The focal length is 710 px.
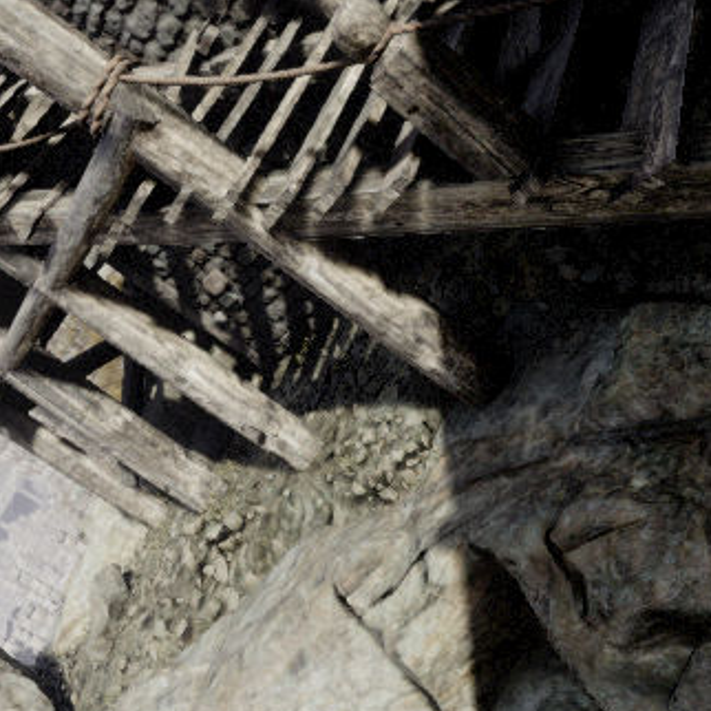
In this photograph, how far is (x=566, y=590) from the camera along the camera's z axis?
3807mm

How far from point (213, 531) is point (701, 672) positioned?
5.22 meters

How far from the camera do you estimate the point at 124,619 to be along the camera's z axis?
9217 millimetres

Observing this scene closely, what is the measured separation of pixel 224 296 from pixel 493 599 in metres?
5.56

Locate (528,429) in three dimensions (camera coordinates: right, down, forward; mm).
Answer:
(1048, 450, 4653)

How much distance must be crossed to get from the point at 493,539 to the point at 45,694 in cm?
751

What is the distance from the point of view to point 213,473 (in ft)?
28.5

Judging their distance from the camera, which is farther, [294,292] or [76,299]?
[294,292]

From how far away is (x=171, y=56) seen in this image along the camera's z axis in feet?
20.9

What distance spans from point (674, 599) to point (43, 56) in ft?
14.1

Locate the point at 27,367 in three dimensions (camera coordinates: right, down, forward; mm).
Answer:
(-3750, 136, 7628)

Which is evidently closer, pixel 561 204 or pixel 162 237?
pixel 561 204

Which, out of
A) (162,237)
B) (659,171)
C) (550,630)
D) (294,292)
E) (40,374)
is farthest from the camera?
(294,292)

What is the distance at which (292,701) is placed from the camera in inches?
213

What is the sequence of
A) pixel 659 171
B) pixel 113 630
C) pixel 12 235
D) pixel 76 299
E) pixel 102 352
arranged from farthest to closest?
1. pixel 102 352
2. pixel 113 630
3. pixel 76 299
4. pixel 12 235
5. pixel 659 171

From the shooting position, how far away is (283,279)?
842cm

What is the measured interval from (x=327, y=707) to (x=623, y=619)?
2625 mm

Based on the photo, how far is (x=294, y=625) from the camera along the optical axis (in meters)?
5.73

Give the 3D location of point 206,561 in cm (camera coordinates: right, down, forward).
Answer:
(-172, 231, 796)

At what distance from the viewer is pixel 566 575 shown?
3.81 meters

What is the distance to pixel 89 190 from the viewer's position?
4694mm

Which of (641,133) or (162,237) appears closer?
(641,133)

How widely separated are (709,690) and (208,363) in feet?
14.9
